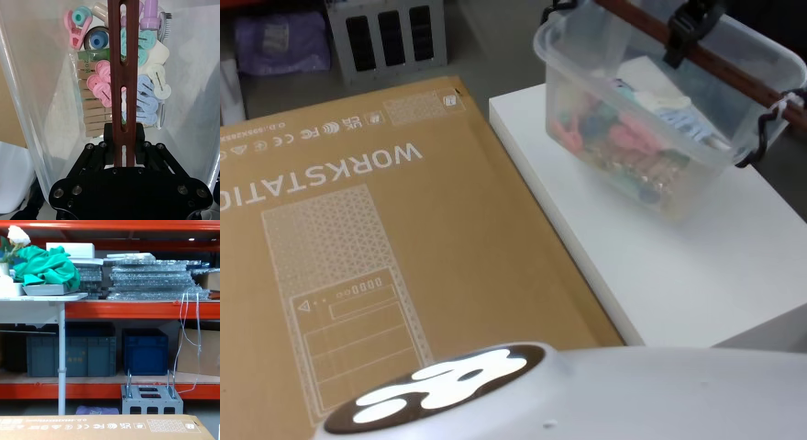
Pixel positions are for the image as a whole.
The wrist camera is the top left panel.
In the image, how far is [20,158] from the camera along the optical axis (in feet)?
2.503

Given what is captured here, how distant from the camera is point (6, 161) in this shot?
0.720m

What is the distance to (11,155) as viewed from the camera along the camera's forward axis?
2.376 ft

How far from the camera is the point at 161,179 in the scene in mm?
113

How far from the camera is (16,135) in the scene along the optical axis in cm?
45.5

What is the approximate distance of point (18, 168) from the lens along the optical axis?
2.543 feet

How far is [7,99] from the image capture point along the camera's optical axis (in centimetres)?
41.9

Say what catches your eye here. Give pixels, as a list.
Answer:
- handle (124, 55)

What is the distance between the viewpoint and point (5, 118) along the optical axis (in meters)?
0.436

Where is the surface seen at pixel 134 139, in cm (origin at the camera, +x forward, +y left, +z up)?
(15.8, -2.1, -2.6)
